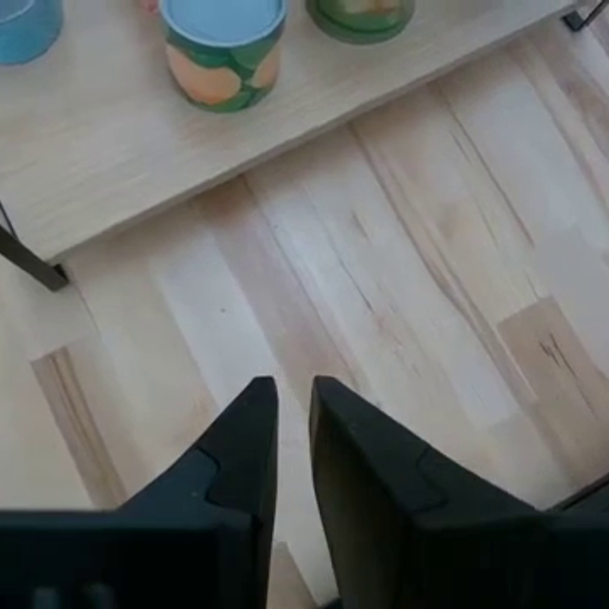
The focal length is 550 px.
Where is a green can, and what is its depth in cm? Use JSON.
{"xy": [224, 32], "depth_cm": 25.9}
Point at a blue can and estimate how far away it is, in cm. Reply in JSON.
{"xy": [5, 31], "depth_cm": 28.9}
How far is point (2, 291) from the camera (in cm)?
33.0
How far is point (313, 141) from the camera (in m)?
0.358
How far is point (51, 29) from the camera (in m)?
0.308
